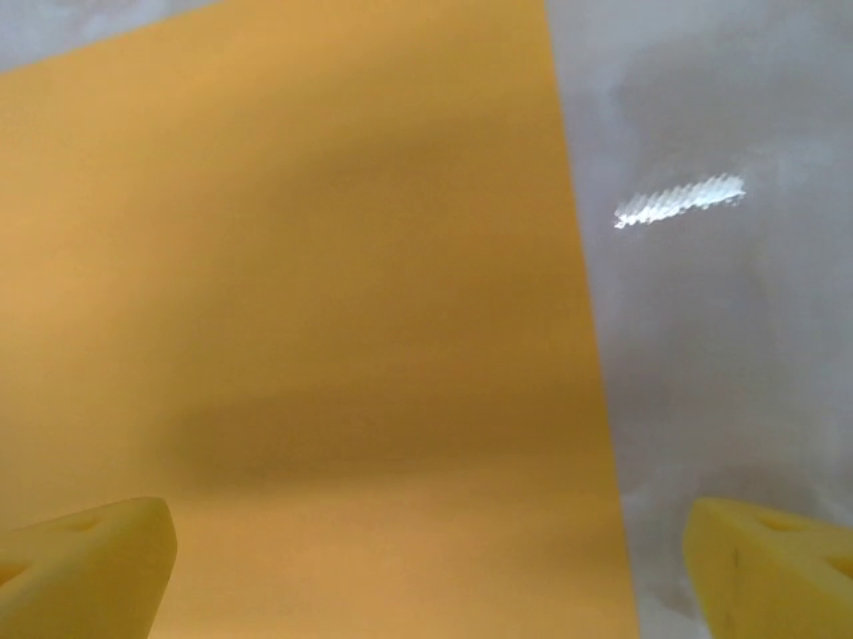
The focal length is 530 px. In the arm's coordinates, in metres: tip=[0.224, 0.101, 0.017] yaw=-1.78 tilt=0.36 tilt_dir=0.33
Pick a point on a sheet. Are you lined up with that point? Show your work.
Sheet: pixel (307, 320)
Spot straight below the gripper: (438, 499)
Gap right in the picture ≈ -0.026 m
Gap up in the picture ≈ 0.035 m
Picture right, in the arm's axes = (cos(yaw), sin(yaw)) = (cos(-1.78), sin(-1.78)) = (-0.208, -0.978)
Picture up, in the arm's axes = (-sin(yaw), cos(yaw)) = (0.978, -0.208)
Move = gap right × picture right + gap up × picture up = -0.026 × (-0.208, -0.978) + 0.035 × (0.978, -0.208) = (0.040, 0.018) m
Goal = tip + move = (0.224, 0.101) + (0.040, 0.018) = (0.264, 0.119) m
Length of the move = √(0.040² + 0.018²) = 0.044 m
Lined up (within 0.02 m)? 0.044 ≥ 0.02, so no
